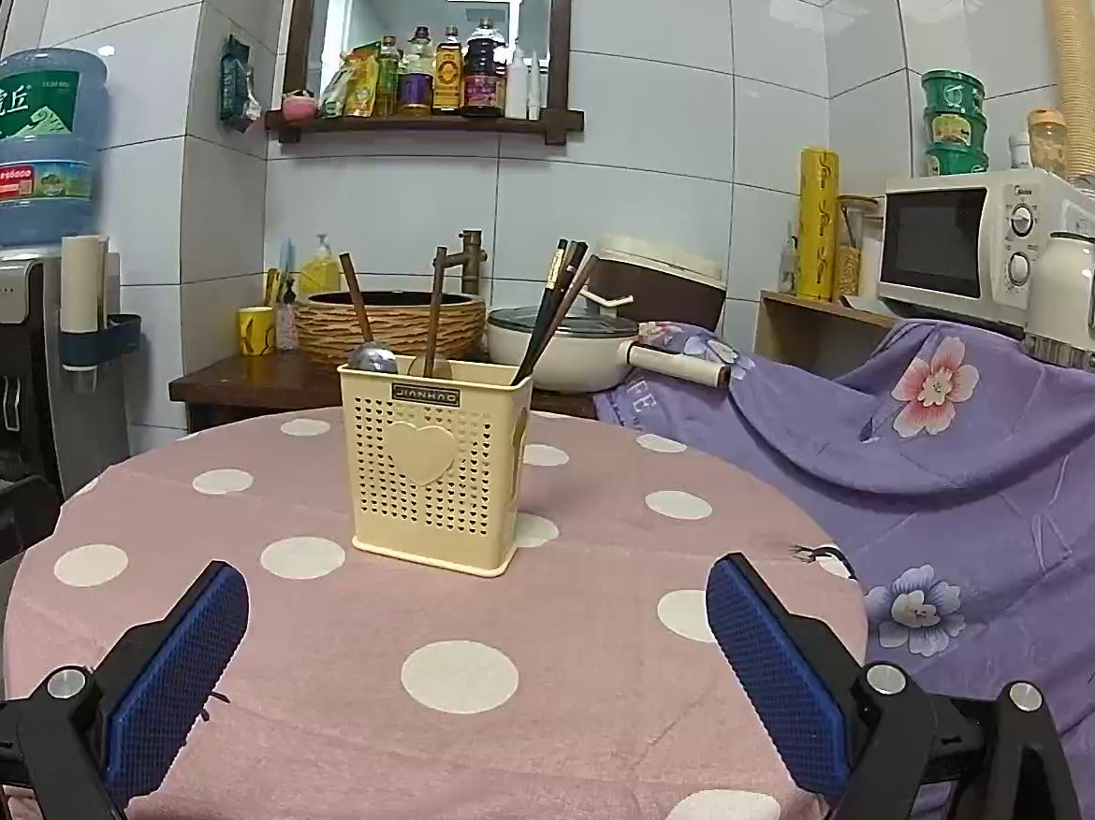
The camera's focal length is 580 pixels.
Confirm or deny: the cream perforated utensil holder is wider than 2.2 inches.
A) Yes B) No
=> A
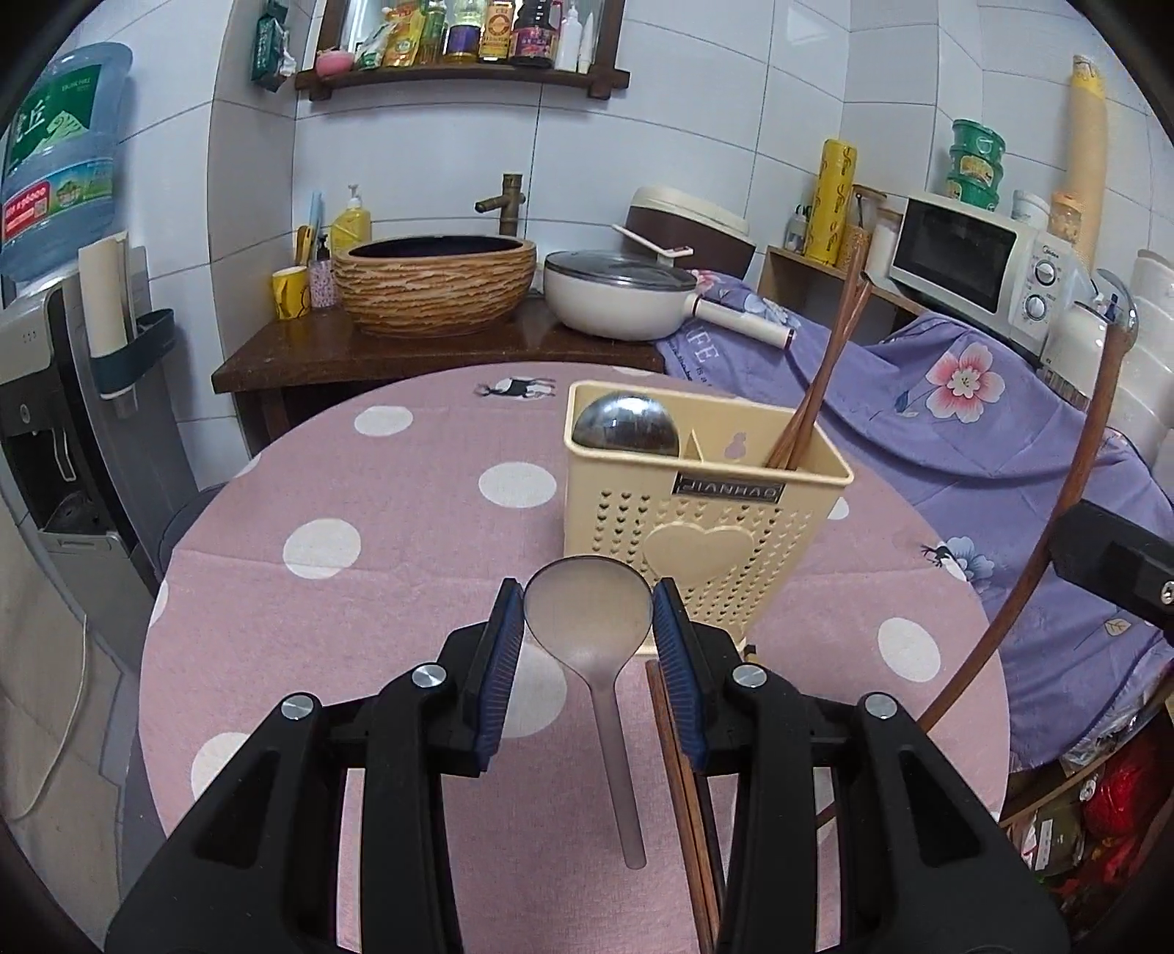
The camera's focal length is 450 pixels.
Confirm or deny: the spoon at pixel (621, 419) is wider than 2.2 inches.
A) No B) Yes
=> A
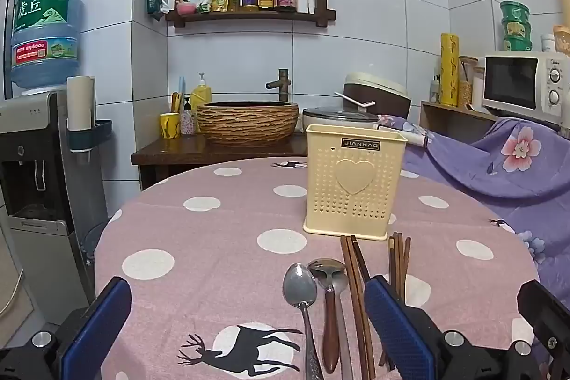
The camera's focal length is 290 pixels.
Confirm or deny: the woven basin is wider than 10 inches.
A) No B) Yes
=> A
